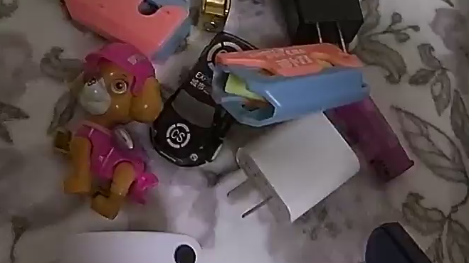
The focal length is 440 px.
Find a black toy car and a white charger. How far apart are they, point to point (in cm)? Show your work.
Black toy car: pixel (190, 130), depth ≈ 20.8 cm
White charger: pixel (301, 159), depth ≈ 19.0 cm
Gap across the image ≈ 5.1 cm
Depth gap = 20.8 - 19.0 = 1.8 cm
Total distance = sqrt(gap across the image^2 + depth gap^2) = sqrt(5.1^2 + 1.8^2) = 5.4 cm
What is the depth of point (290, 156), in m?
0.19
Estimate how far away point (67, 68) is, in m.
0.24
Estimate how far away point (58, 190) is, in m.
0.21
